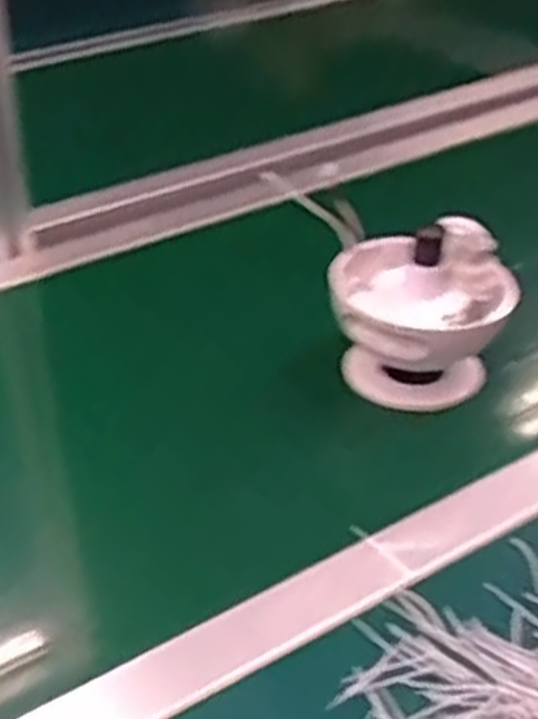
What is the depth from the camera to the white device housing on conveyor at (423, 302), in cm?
68.5
